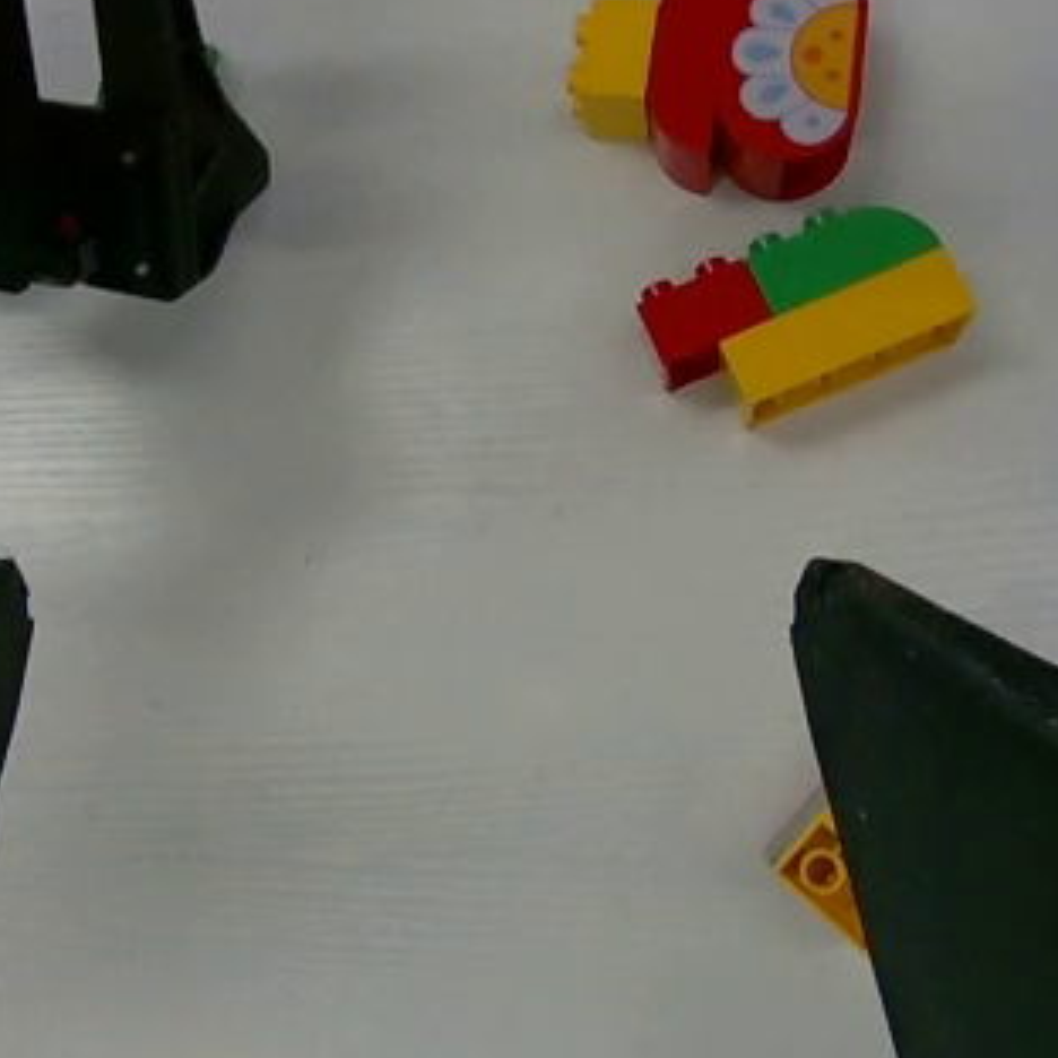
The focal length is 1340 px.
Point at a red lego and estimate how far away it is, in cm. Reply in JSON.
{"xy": [690, 320], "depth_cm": 35.7}
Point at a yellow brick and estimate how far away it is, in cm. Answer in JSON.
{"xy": [876, 323], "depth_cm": 34.6}
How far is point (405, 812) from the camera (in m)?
0.372
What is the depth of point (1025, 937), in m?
0.092
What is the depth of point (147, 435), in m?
0.416
